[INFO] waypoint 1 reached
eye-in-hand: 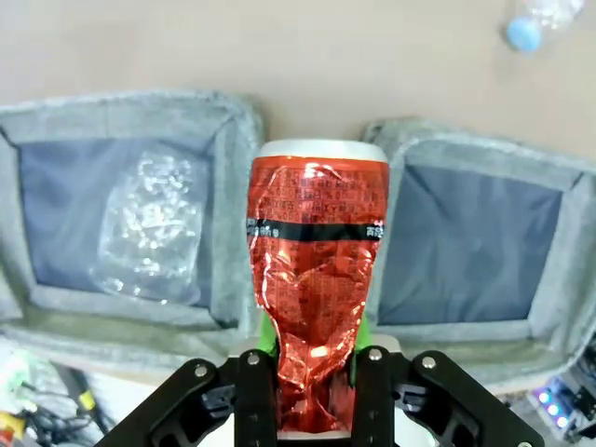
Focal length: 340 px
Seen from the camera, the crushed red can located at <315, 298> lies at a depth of 103 mm.
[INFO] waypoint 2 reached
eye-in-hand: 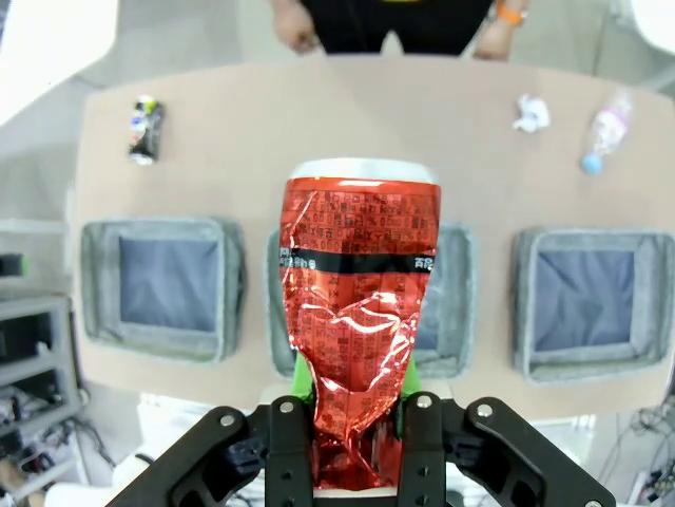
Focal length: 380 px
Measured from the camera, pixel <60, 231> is 1489 mm away.
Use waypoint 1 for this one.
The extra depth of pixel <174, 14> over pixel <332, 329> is 129 mm.
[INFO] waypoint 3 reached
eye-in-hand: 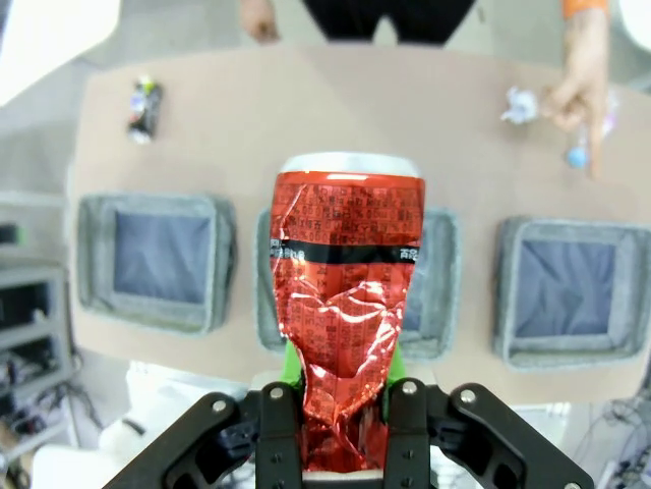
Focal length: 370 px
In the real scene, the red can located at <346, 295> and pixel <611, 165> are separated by 668 mm, point to point.
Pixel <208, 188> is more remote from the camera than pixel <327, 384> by 507 mm.
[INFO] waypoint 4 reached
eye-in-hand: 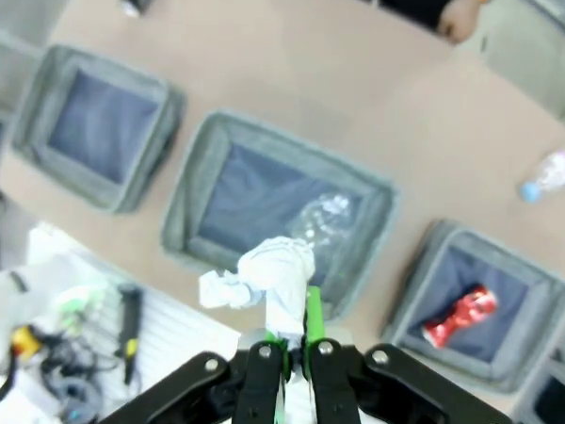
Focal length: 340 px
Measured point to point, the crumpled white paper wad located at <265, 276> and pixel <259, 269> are 4 mm apart.
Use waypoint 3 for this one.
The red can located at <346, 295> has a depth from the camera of 102 mm.
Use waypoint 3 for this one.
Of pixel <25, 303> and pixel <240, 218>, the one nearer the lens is pixel <240, 218>.
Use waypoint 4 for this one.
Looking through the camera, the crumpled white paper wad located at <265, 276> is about 125 mm away.
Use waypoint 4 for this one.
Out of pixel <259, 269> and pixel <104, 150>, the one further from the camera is pixel <104, 150>.
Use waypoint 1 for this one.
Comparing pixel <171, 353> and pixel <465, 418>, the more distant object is pixel <171, 353>.
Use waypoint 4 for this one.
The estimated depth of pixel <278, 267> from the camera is 128 mm.
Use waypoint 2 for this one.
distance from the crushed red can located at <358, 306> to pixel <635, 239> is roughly 646 mm
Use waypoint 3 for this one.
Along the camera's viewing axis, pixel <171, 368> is 644 mm out.
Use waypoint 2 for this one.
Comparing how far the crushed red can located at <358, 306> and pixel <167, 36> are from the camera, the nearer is the crushed red can located at <358, 306>.
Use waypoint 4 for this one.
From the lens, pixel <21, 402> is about 645 mm away.
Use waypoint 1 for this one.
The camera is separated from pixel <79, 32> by 228 mm.
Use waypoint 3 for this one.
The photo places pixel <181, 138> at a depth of 613 mm.
